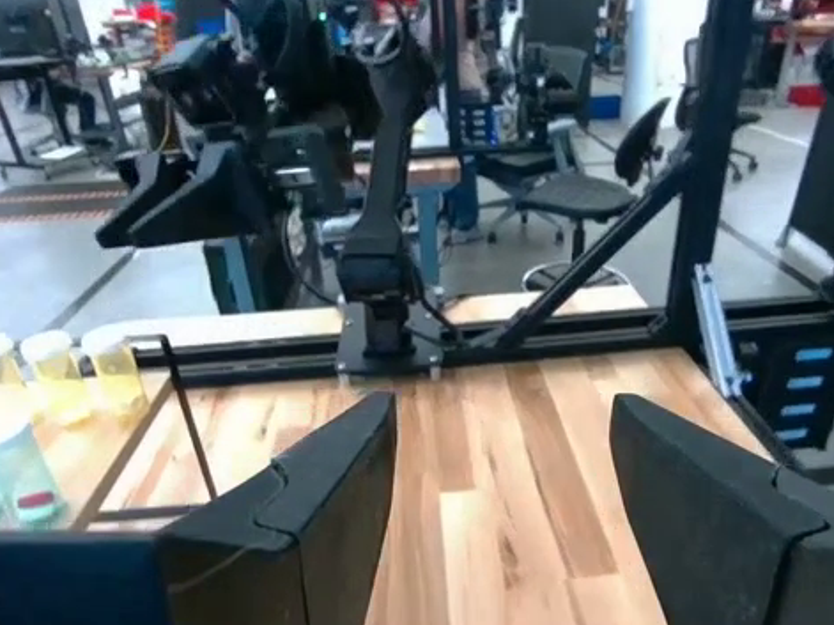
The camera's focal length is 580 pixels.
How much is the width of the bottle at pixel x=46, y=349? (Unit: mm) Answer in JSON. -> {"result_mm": 30}
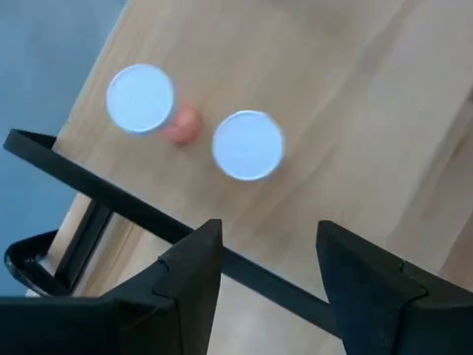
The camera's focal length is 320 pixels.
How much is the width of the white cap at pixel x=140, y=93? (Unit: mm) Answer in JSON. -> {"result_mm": 27}
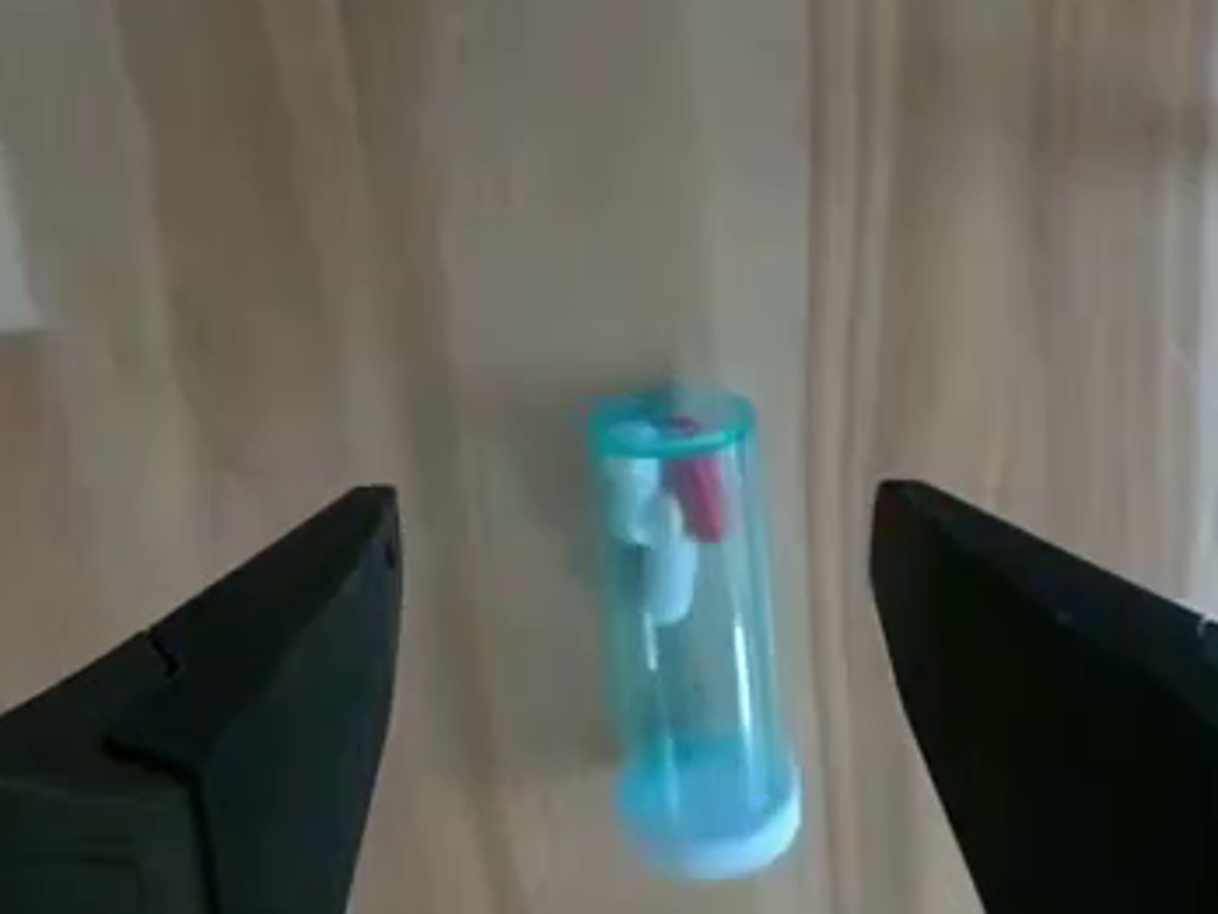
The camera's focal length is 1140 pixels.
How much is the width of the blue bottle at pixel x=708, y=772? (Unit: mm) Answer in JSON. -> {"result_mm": 25}
